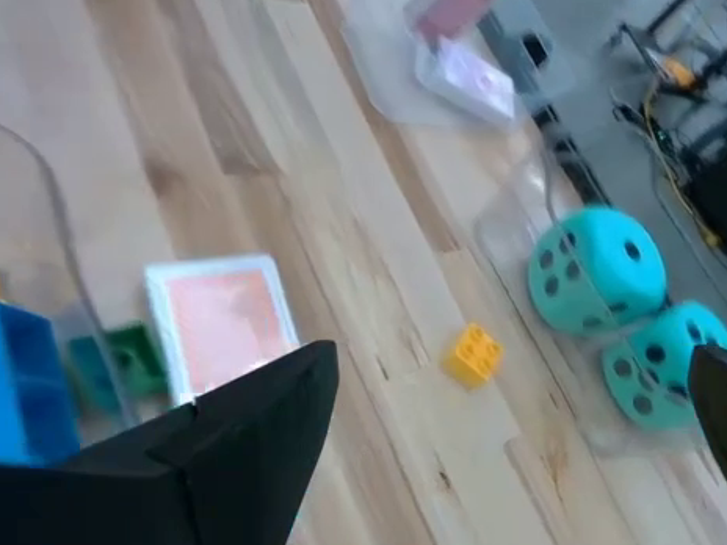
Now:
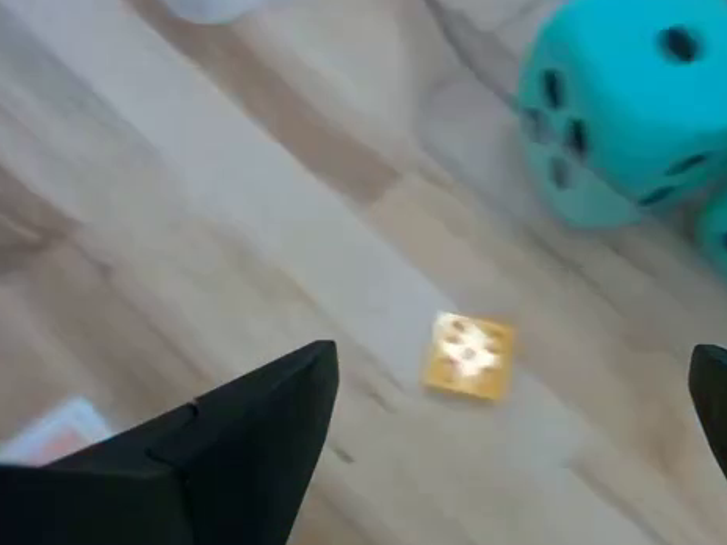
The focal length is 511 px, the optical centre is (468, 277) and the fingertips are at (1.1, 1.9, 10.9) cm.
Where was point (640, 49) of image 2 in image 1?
[616, 243]
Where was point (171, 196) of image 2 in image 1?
[337, 189]
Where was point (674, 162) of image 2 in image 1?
[614, 302]
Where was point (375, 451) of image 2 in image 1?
[403, 382]
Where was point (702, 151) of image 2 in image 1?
[628, 303]
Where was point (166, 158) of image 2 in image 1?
[342, 169]
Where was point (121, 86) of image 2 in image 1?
[330, 120]
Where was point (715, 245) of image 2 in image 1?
[609, 366]
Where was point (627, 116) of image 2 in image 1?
[603, 268]
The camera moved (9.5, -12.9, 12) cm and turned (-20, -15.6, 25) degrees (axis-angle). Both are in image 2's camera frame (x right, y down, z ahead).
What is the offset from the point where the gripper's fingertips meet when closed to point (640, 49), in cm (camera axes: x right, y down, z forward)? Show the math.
In image 1: (616, 243)
Lens distortion: small
Without the rotation = (616, 243) rotated by (20, 15.6, -25) degrees = (728, -75)
Shift in y = -75 − 49 = -124 px
Pixels from centre = -75 − 277 = -352 px
Depth = (focal length × move down − pixels from centre × move ahead) / shift = (511 × (-12.9) − (-352) × 12) / (-124) = (-6591.9 − (-4224)) / (-124) = -2367.9 / (-124) = 19.1 cm
Right of the camera = (x − centre x) × depth / focal length = (640 − 468) × 19.1 / 511 = 6.4 cm
Down from the camera = (y − centre y) × depth / focal length = (49 − 277) × 19.1 / 511 = -8.5 cm
From the fingertips = (right, down, depth) − fingertips = (6.4, -8.5, 19.1) − (1.1, 1.9, 10.9) = (5.3, -10.4, 8.2) cm
If I closed now, would that point be between the fingertips? no
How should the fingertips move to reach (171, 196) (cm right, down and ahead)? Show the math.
In image 1: (337, 189)
Lens distortion: small
Without the rotation = (337, 189) rotated by (20, 15.6, -25) degrees = (403, 40)
Shift in x = 403 − 171 = 232 px
Pixels from centre = 403 − 468 = -65 px
Depth = (focal length × move right − pixels from centre × move ahead) / shift = (511 × 9.5 − (-65) × 12) / 232 = (4854.5 − (-780)) / 232 = 5634.5 / 232 = 24.3 cm
Right of the camera ≈ -14.3 cm
Down from the camera ≈ -3.9 cm
From the fingertips = (right, down, depth) − fingertips = (-14.3, -3.9, 24.3) − (1.1, 1.9, 10.9) = (-15.4, -5.8, 13.4) cm
If I closed now, would that point be between the fingertips? no
